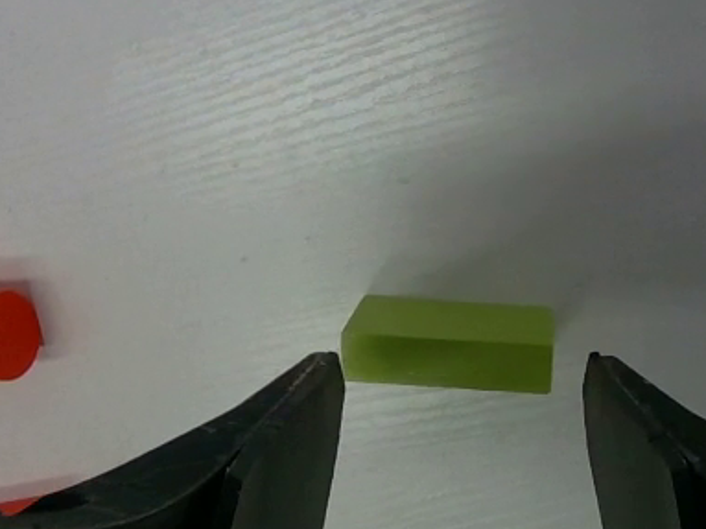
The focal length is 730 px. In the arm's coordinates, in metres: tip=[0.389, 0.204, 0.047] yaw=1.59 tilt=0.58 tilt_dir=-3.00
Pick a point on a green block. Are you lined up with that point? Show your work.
Green block: pixel (415, 341)
Spot straight below the gripper: (469, 329)
Gap right in the picture: about -0.012 m
Gap up in the picture: about -0.002 m
Picture right, in the arm's axes = (cos(yaw), sin(yaw)) = (cos(1.59), sin(1.59)) = (-0.019, 1.000)
Picture up, in the arm's axes = (-sin(yaw), cos(yaw)) = (-1.000, -0.019)
Move = gap right * picture right + gap up * picture up = -0.012 * (-0.019, 1.000) + (-0.002) * (-1.000, -0.019) = (0.002, -0.012) m
New position = tip + move = (0.389, 0.204) + (0.002, -0.012) = (0.391, 0.192) m
Distance to move = sqrt(0.002^2 + (-0.012)^2) = 0.012 m
Lined up (within 0.02 m)? 0.012 < 0.02, so yes
